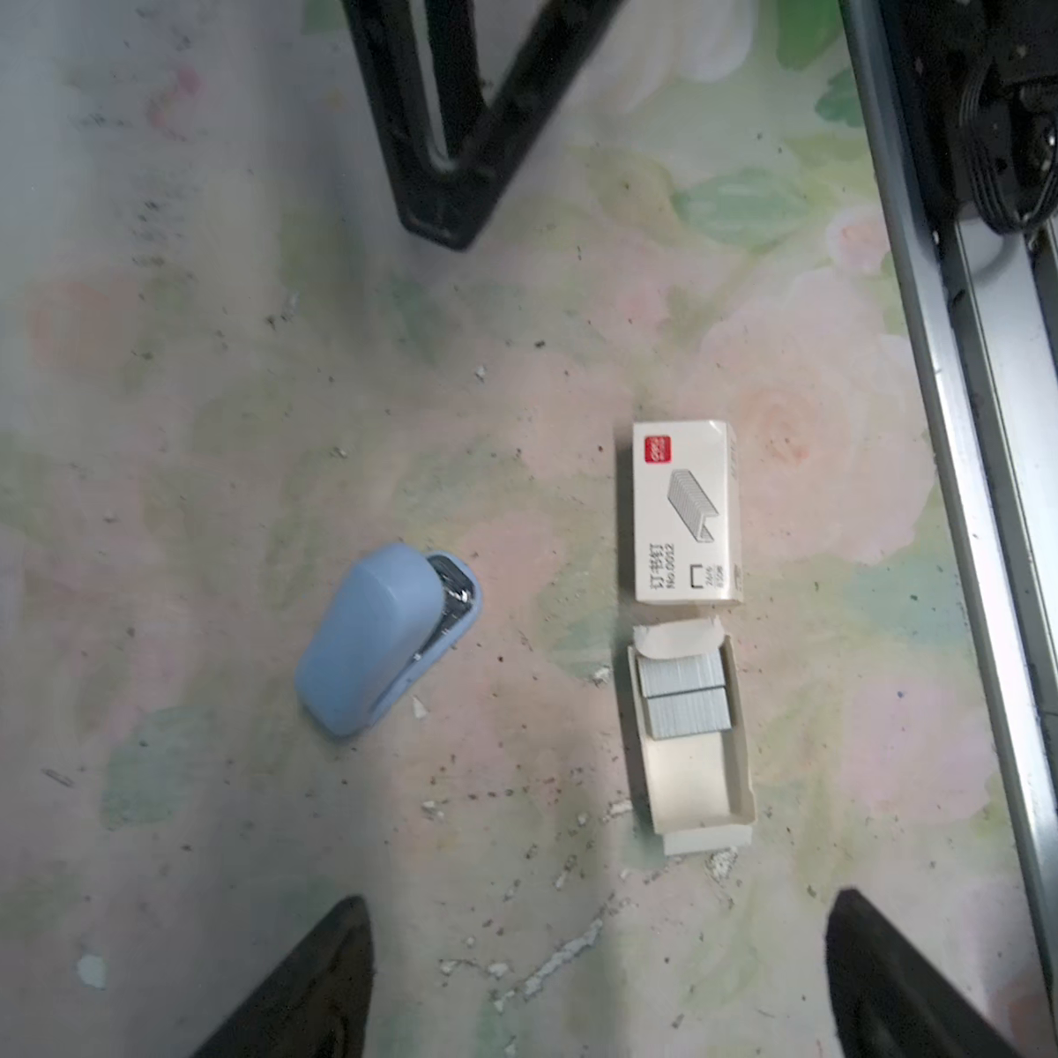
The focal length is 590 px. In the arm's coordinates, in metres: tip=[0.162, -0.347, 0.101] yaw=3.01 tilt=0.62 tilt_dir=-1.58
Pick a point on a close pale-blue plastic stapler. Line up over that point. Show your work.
Close pale-blue plastic stapler: pixel (408, 597)
Where the gripper would land: (612, 795)
Gap right in the image: about -0.054 m
Gap up in the image: about 0.055 m
Image right, in the arm's axes = (cos(yaw), sin(yaw)) = (cos(3.01), sin(3.01)) = (-0.991, 0.131)
Image up, in the arm's axes = (-sin(yaw), cos(yaw)) = (-0.131, -0.991)
Move = gap right * image right + gap up * image up = -0.054 * (-0.991, 0.131) + 0.055 * (-0.131, -0.991) = (0.046, -0.062) m
New position = tip + move = (0.162, -0.347) + (0.046, -0.062) = (0.208, -0.409) m
Length of the move = sqrt(0.046^2 + (-0.062)^2) = 0.077 m
Lined up before moving (within 0.02 m)? 0.077 >= 0.02, so no
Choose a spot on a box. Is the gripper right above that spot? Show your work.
Box: pixel (684, 497)
Where the gripper would land: (612, 795)
Gap right in the image: about 0.024 m
Gap up in the image: about 0.088 m
Image right, in the arm's axes = (cos(yaw), sin(yaw)) = (cos(3.01), sin(3.01)) = (-0.991, 0.131)
Image up, in the arm's axes = (-sin(yaw), cos(yaw)) = (-0.131, -0.991)
Move = gap right * image right + gap up * image up = 0.024 * (-0.991, 0.131) + 0.088 * (-0.131, -0.991) = (-0.035, -0.084) m
New position = tip + move = (0.162, -0.347) + (-0.035, -0.084) = (0.127, -0.431) m
Length of the move = sqrt((-0.035)^2 + (-0.084)^2) = 0.091 m
Lined up (within 0.02 m)? 0.091 >= 0.02, so no
